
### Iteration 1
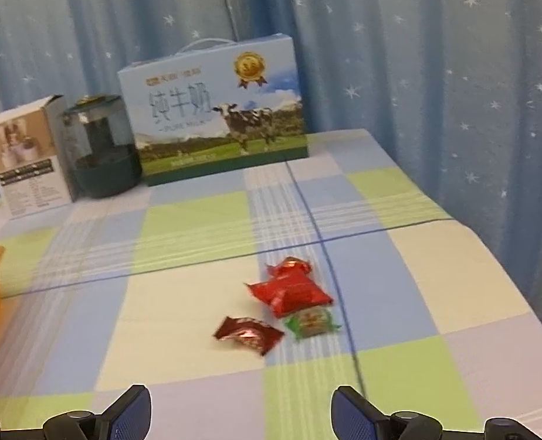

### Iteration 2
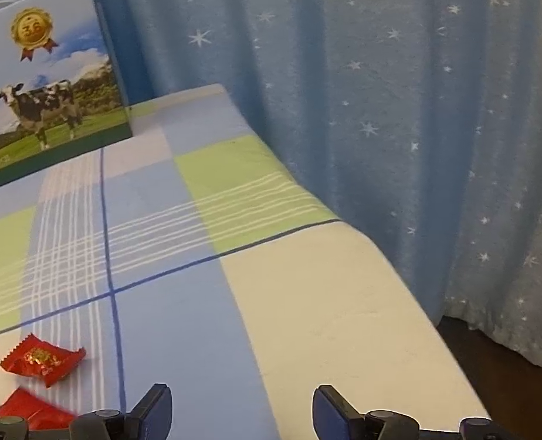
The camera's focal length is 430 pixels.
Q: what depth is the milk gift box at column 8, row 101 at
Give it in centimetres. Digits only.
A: 41.7
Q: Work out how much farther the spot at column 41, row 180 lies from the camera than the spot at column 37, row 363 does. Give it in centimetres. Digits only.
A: 22.8
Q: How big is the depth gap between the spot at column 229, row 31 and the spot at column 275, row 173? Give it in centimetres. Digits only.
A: 24.7
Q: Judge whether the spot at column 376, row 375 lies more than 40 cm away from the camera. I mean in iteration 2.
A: no
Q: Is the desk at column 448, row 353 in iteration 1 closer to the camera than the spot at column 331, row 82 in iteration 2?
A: yes
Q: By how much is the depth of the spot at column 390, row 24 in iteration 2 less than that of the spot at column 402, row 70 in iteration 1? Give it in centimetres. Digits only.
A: 20.2
